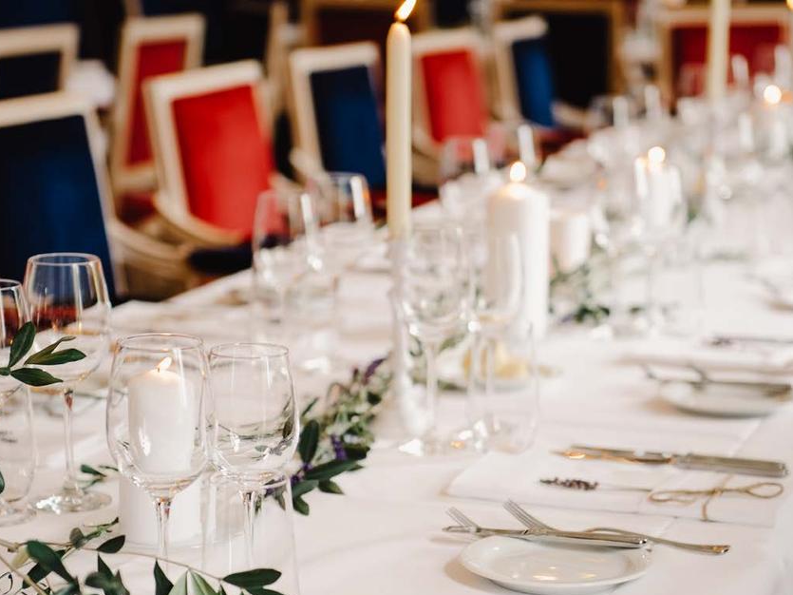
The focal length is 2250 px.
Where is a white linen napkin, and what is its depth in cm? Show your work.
Position in the image: (611, 477)
Opposite edges: (460, 474), (781, 503)
Apparent size = sqrt((781 - 460)**2 + (503 - 474)**2) = 322 px
Physical size ~ 29.0 cm
Distance = focal length * physical size / apparent size = 2250 * 29.0 / 322 = 202.6 cm
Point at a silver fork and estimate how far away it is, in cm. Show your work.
Position in the image: (622, 534)
Opposite edges: (505, 509), (726, 552)
Apparent size = sqrt((726 - 505)**2 + (552 - 509)**2) = 225 px
Physical size ~ 19.3 cm
Distance = focal length * physical size / apparent size = 2250 * 19.3 / 225 = 193.0 cm
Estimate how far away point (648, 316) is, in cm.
270.3
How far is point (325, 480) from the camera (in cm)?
198.5
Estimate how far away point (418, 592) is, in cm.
177.9
